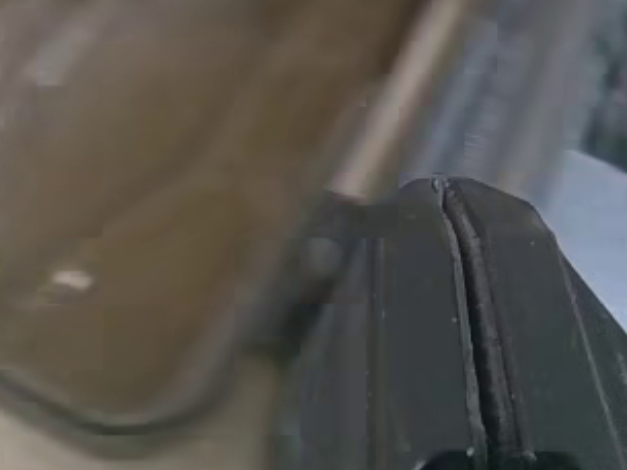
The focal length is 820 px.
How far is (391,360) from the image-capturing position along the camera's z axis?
0.208 feet

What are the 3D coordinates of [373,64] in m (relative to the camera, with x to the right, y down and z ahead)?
(0.012, -0.036, 0.167)

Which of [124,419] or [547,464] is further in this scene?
[124,419]

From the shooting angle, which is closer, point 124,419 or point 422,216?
point 422,216

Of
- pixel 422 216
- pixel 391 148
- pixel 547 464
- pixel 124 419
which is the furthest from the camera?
pixel 391 148

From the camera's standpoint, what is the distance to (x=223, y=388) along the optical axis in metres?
0.127

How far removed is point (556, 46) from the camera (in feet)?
0.555

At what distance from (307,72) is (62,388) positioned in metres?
0.077

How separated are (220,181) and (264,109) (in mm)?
19

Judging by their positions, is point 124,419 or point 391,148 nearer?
point 124,419

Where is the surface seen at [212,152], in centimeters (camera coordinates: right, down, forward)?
(-1.8, -1.5, 14.9)

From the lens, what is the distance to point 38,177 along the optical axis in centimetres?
13.8

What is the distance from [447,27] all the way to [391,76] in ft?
0.066

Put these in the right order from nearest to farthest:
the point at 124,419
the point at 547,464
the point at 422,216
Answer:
1. the point at 547,464
2. the point at 422,216
3. the point at 124,419

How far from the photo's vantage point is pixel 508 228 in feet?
0.250

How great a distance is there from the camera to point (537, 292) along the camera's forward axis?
0.069 meters

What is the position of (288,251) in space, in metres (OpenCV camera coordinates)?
(-0.004, 0.003, 0.141)

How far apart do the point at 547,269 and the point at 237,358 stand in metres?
0.067

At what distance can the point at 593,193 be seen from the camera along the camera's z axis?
0.154 m

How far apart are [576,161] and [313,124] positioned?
0.052 meters

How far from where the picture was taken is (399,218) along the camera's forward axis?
0.079 m

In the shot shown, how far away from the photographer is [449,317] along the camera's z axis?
0.067 metres
